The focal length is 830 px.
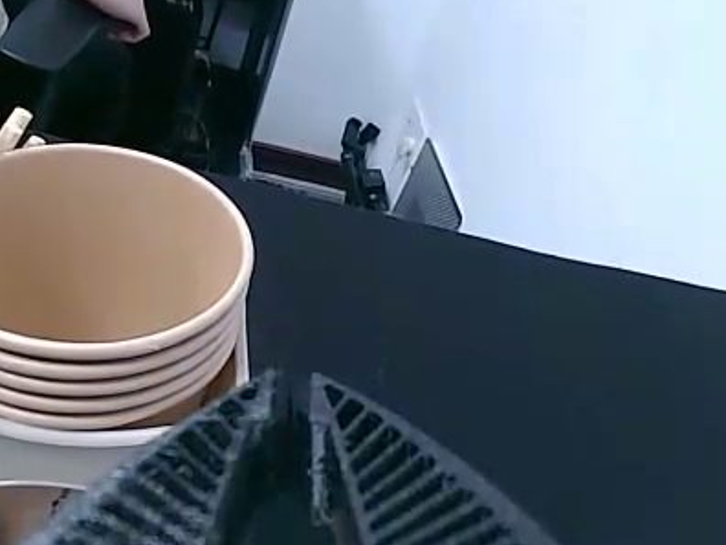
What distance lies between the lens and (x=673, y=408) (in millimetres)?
536

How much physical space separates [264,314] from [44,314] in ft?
0.86

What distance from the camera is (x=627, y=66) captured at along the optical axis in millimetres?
1043

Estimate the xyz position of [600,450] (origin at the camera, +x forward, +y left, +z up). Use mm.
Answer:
(486, -136, -102)

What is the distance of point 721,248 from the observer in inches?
34.33

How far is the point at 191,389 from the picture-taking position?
194mm

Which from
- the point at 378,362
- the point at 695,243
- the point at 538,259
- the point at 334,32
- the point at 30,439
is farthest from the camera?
the point at 334,32

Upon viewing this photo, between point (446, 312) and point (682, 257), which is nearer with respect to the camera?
point (446, 312)

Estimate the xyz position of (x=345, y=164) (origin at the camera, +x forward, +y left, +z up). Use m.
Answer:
(2.019, 0.042, 0.264)

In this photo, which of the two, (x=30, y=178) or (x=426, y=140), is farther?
(x=426, y=140)

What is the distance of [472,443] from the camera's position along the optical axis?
1.507ft

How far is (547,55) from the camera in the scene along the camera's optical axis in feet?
4.01

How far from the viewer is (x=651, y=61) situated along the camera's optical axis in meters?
1.00

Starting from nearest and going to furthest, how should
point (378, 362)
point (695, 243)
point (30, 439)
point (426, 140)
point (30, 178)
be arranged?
point (30, 439) → point (30, 178) → point (378, 362) → point (695, 243) → point (426, 140)

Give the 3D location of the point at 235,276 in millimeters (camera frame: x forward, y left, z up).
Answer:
(200, 31, -1)

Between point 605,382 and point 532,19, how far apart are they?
87.3 centimetres

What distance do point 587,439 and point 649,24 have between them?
0.69m

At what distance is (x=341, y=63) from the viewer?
6.310ft

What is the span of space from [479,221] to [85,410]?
1.22m

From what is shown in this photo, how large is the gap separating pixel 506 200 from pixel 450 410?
0.85m

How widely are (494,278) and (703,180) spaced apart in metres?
0.43

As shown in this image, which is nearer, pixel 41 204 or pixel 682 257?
pixel 41 204

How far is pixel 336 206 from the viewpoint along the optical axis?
23.20 inches
